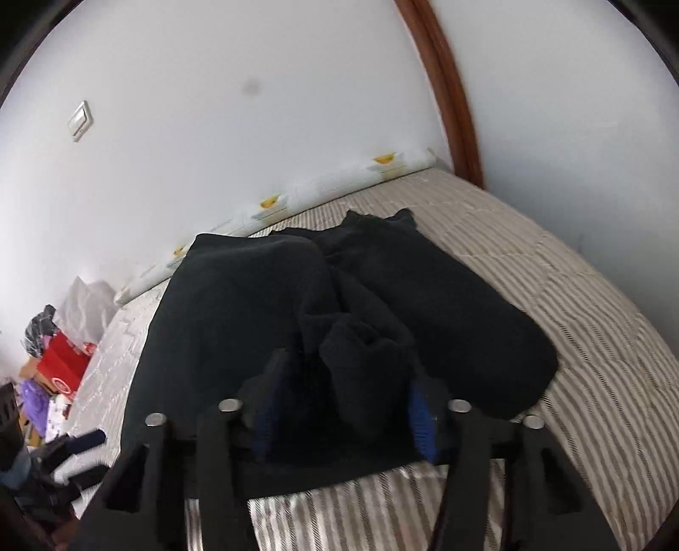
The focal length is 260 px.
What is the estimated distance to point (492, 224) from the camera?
295 millimetres

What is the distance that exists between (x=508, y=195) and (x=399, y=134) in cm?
25.7

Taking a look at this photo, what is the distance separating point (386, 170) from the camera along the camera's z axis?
1.527 ft

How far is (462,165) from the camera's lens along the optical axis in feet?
1.611

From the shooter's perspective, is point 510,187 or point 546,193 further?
point 510,187

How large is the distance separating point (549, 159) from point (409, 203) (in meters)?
0.255

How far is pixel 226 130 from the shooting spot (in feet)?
1.336

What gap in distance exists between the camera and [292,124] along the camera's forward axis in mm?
427

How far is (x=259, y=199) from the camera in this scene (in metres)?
0.500

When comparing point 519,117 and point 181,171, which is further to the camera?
point 181,171

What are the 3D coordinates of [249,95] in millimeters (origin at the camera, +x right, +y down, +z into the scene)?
(-189, -368, 375)

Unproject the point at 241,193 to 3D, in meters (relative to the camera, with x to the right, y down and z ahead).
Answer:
(-0.221, -0.195, 0.486)

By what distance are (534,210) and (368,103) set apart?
14.89 inches

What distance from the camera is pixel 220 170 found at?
45.1 centimetres

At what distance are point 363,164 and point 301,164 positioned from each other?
12.5 centimetres

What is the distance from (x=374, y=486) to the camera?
0.132m

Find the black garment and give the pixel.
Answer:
(238, 305)

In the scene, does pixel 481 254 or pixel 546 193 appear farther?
pixel 546 193
